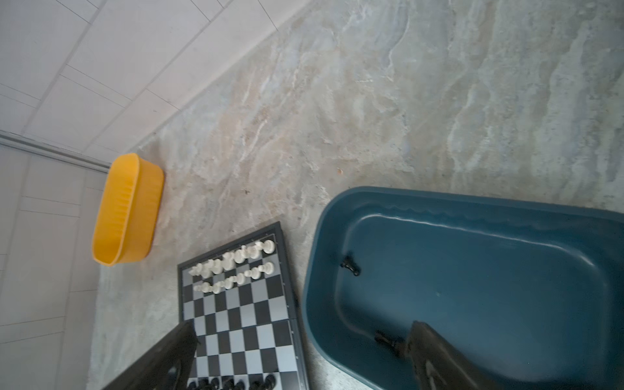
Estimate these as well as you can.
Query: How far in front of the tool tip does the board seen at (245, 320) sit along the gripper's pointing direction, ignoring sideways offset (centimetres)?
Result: I'd say 15.9 centimetres.
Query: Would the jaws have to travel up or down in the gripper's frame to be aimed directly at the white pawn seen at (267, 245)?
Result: It's down in the gripper's frame.
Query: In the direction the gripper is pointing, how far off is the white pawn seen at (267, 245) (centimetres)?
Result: Looks like 20.2 centimetres.
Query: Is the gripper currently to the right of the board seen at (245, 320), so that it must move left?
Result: yes
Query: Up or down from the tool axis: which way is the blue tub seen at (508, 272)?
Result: You'd move down.
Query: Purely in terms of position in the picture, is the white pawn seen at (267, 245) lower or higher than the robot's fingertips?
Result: In the picture, the white pawn seen at (267, 245) appears higher than the robot's fingertips.
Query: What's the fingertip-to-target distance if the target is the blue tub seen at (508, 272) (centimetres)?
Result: 22.4 centimetres.
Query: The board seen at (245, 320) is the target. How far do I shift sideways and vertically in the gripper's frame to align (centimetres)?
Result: Shift 7.8 centimetres left and 19.3 centimetres down.
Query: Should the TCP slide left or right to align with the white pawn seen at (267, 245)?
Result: I'd say left.
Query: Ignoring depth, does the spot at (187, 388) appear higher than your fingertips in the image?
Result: No.
